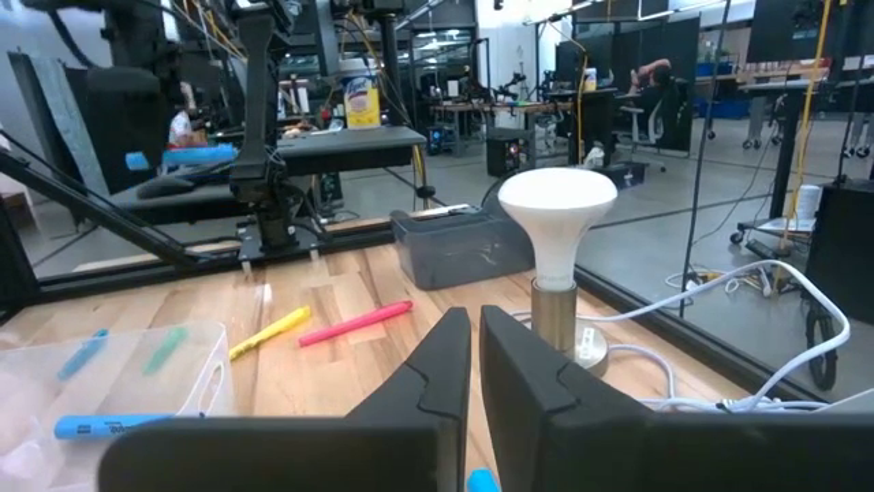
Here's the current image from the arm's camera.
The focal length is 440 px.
To push the slim pink plastic marker at (399,308) closer to the lamp, which way in the camera image should the gripper shove it, left or right?

right

Of the left or right border of the picture, which does the blue marker at (77,364) sit away from?

right

Which direction should the blue marker at (77,364) be pushed, away from the camera or toward the camera, so it ends up the same distance from the lens as the slim pink plastic marker at (399,308)?

away from the camera

Taking the top-left corner as the origin, which would have the maximum y pixel coordinate, the blue marker at (77,364) or the lamp?

the blue marker

Relative to the lamp, does the gripper go toward or away from it when sliding slightly left in the camera's view?

away from

To push the blue marker at (77,364) toward the gripper, which side of it should your hand go on, right or left, as seen from the camera?

left

